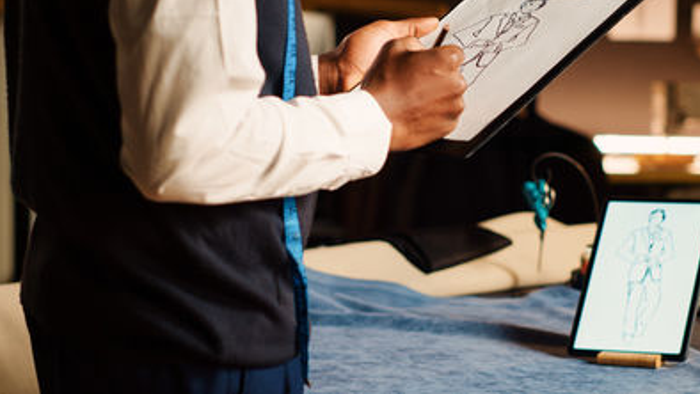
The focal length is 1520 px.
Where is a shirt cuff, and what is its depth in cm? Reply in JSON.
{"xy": [365, 133], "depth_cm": 153.2}
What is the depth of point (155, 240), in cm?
152.6
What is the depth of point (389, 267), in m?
2.65
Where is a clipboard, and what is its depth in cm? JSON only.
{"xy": [523, 45], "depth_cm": 182.5}
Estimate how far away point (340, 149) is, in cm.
150.8
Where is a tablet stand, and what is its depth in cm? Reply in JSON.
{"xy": [629, 359], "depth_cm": 205.4}
